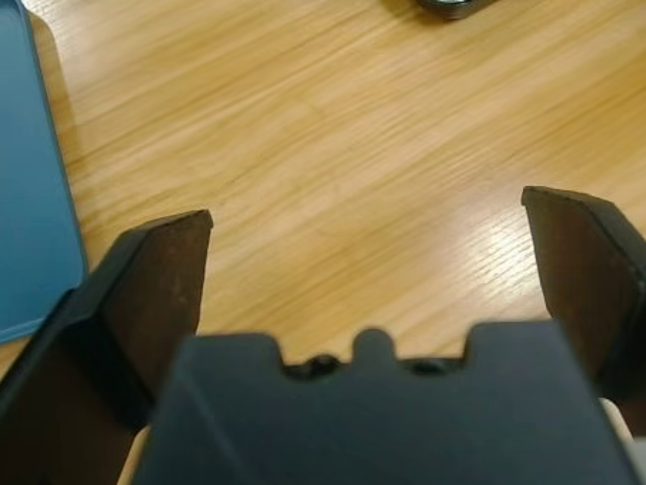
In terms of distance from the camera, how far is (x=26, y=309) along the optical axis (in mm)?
276

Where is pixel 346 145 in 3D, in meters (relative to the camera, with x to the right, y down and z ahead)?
(0.016, -0.066, 0.286)

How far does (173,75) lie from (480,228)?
0.231 metres

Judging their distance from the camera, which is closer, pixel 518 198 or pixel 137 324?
pixel 137 324

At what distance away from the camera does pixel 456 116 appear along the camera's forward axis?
0.287m

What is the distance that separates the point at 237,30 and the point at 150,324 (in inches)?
10.34

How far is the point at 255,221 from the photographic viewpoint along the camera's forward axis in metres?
0.281

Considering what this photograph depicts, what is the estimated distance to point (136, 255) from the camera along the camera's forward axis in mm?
92

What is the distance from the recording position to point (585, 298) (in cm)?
8.8

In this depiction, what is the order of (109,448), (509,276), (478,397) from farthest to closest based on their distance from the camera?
(509,276) → (109,448) → (478,397)

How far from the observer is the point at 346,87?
29.2 cm

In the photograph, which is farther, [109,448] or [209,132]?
[209,132]

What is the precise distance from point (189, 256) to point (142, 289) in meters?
0.023

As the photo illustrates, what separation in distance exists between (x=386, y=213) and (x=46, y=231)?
215mm

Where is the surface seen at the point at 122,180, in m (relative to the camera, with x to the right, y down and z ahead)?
(-0.129, -0.040, 0.286)

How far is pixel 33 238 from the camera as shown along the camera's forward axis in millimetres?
282

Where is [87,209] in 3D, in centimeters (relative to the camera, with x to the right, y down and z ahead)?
(-14.9, -2.1, 28.4)

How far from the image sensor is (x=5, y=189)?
0.939ft

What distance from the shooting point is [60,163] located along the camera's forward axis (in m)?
0.282

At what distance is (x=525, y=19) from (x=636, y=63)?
8.8 cm

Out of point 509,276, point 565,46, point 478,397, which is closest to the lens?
point 478,397

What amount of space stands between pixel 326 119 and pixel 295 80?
0.114 ft

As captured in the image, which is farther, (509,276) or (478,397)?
(509,276)
